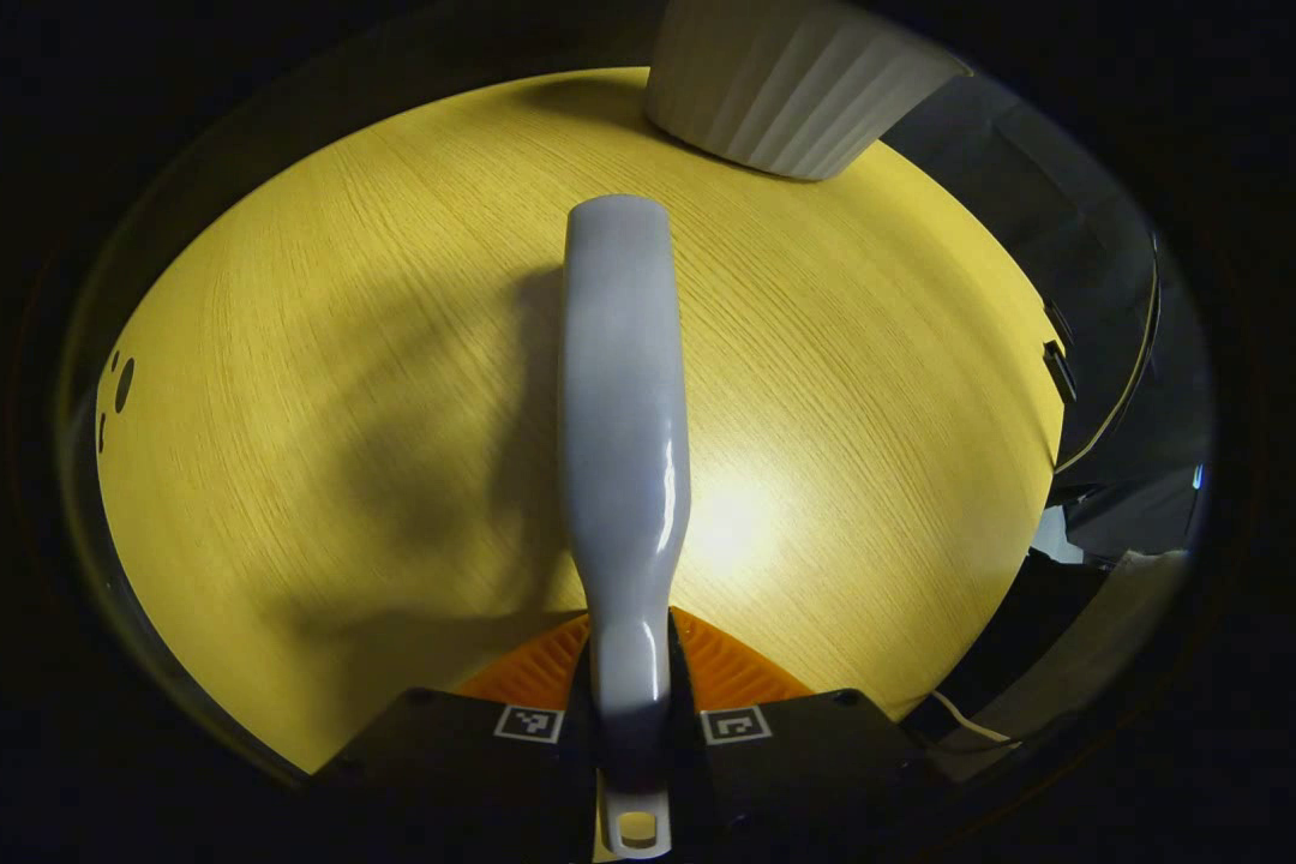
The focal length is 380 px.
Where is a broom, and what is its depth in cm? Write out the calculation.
Pixel: (622, 408)
Endpoints: (567, 530), (686, 525)
Size in pixels = sqrt((686 - 567)**2 + (530 - 525)**2) = 119 px
Real size ~ 3.1 cm
Distance = focal length * real size / size in pixels = 380 * 3.1 / 119 = 9.9 cm
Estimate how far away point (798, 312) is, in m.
0.171
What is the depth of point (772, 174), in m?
0.193
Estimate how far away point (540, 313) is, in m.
0.145
